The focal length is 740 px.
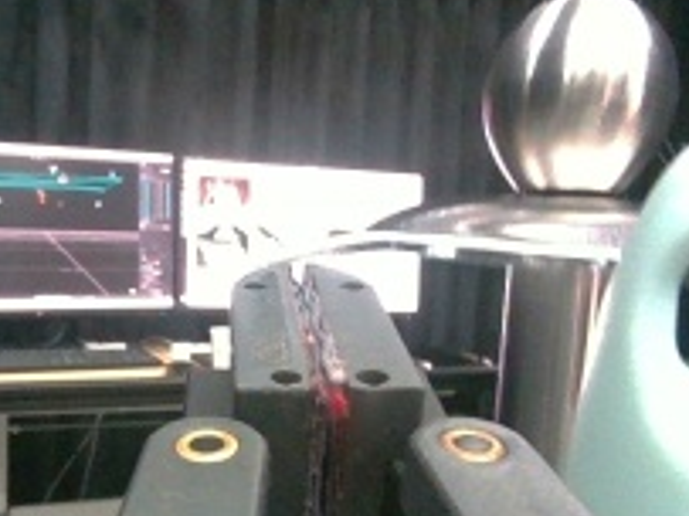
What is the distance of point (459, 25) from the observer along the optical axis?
2439 mm

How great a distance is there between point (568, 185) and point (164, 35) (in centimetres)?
198.6

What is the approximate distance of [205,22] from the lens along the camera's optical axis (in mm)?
2020

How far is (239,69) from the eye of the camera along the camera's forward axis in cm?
207.3

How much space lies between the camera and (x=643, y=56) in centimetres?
13.5

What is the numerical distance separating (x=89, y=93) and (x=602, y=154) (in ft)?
6.278

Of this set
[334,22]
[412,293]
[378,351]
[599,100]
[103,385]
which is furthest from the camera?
[334,22]

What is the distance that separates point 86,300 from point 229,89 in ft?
2.699

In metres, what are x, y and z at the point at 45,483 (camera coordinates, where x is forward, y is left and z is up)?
(1.699, 0.735, -0.557)

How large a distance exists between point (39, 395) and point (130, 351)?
506 millimetres

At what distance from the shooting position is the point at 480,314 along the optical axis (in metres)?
2.332

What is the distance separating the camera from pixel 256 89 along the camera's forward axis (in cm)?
210.1

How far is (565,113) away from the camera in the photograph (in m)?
0.134

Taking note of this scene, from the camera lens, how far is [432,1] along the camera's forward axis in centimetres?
238.6

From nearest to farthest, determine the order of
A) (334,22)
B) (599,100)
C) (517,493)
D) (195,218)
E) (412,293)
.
(517,493)
(599,100)
(195,218)
(412,293)
(334,22)

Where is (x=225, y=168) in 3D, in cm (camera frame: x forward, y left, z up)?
(162.2, 26.6, 19.7)

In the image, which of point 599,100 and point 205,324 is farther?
point 205,324

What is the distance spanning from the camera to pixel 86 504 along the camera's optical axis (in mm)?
1553

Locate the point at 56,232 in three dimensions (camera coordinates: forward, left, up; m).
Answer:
(1.456, 0.595, 0.054)

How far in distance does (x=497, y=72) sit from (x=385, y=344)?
0.067m

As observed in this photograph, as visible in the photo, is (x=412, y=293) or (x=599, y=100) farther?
(x=412, y=293)

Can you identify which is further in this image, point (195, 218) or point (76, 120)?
point (76, 120)

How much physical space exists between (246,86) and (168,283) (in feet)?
2.437
